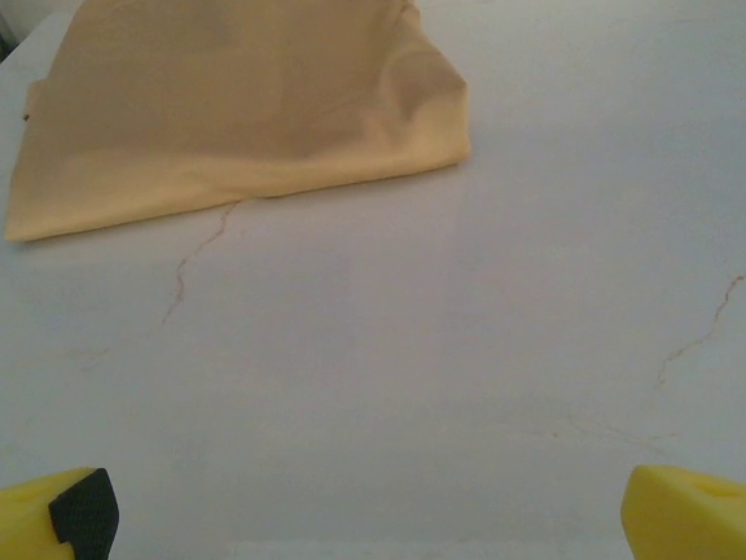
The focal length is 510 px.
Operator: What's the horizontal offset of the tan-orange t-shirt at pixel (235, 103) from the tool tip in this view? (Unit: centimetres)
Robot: left by 6.1 cm
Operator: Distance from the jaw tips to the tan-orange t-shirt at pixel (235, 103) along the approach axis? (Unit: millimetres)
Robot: 188 mm
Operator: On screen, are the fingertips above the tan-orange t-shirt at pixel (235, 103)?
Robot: no
